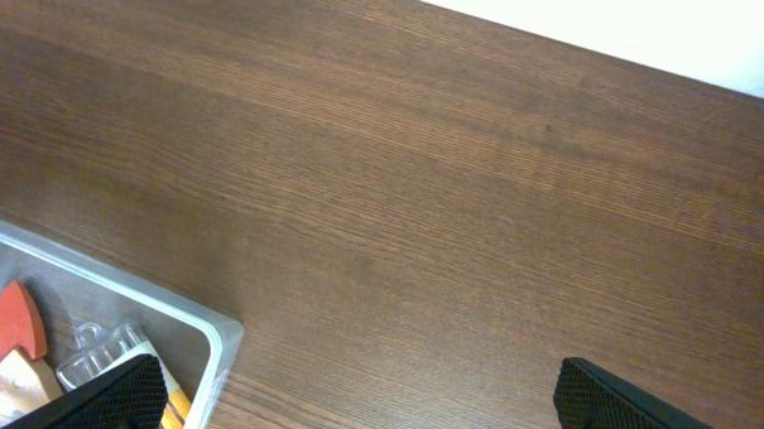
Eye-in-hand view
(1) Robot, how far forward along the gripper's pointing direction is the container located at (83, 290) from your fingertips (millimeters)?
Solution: 240 millimetres.
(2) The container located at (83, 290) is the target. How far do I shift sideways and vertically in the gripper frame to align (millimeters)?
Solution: Left 251 millimetres and down 138 millimetres.
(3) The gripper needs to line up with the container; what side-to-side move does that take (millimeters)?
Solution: Left 251 millimetres.
